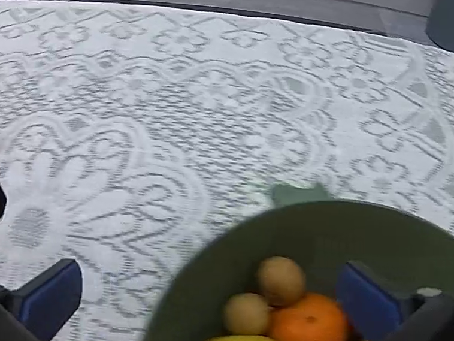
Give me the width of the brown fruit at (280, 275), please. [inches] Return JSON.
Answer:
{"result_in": 1.0}
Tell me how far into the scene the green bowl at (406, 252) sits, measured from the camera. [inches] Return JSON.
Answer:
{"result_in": 9.1}
